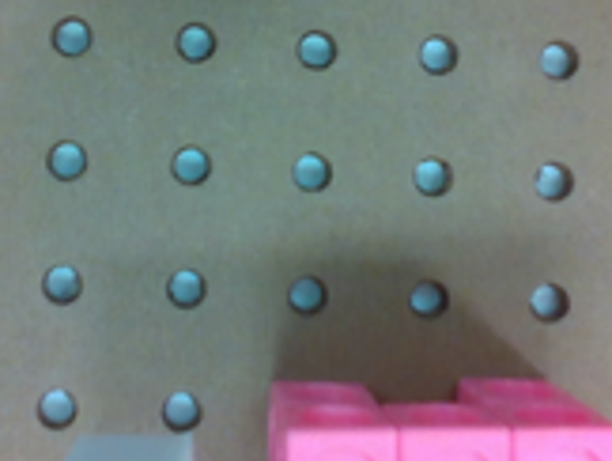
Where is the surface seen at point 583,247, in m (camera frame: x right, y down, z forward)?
(0.058, 0.003, 0.245)

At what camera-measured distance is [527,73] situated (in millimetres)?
242

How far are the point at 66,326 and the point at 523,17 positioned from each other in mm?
114

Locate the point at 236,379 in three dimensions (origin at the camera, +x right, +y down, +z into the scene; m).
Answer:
(-0.014, 0.031, 0.240)

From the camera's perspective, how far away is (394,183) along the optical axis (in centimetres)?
24.0

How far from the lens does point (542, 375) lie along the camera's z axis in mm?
246

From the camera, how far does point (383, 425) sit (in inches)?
8.20

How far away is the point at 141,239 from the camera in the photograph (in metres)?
0.24

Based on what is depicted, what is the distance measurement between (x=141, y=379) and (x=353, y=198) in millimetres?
57

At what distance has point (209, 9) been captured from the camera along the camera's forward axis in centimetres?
23.4

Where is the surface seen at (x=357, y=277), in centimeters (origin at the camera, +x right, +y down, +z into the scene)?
(1.0, 1.0, 24.1)

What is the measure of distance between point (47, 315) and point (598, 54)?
0.413 feet

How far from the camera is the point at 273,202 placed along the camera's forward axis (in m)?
0.24

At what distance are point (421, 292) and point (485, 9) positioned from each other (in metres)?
0.06

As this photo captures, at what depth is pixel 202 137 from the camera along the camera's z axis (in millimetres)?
235

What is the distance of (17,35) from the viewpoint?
0.756 feet

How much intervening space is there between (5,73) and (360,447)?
102 mm

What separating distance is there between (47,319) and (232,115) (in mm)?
56
